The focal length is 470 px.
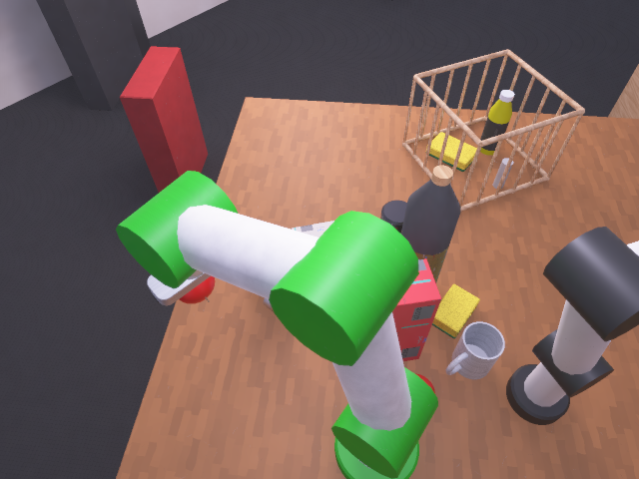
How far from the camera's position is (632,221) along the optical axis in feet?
3.449

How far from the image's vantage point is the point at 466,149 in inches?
45.85

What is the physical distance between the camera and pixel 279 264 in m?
0.451

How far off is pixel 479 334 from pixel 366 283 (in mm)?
510

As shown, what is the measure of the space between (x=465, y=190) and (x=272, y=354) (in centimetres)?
53.7

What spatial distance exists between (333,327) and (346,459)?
0.421 m

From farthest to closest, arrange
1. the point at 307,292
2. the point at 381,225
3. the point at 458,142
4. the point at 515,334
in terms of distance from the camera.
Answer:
the point at 458,142 → the point at 515,334 → the point at 381,225 → the point at 307,292

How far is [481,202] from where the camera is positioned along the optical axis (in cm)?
107.7

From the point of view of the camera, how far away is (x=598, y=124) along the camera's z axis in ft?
4.135

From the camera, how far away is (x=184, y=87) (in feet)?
6.580

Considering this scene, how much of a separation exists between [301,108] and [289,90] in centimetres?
148.9

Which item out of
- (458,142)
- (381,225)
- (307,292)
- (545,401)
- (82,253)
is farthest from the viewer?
(82,253)

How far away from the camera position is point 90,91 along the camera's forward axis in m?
2.523

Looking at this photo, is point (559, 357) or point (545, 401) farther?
point (545, 401)

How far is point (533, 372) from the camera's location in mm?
753

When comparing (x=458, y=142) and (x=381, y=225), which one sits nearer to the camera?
(x=381, y=225)

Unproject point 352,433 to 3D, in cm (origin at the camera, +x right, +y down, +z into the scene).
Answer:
(4.1, 24.0, 57.6)

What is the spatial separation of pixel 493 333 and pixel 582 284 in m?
0.413

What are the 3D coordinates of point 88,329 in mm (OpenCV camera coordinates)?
(-883, 345, 1784)

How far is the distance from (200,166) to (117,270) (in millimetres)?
647

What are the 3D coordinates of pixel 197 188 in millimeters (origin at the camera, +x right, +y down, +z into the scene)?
(-146, -62, 559)

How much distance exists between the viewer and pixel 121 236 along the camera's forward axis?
56.1cm

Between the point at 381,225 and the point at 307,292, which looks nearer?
the point at 307,292
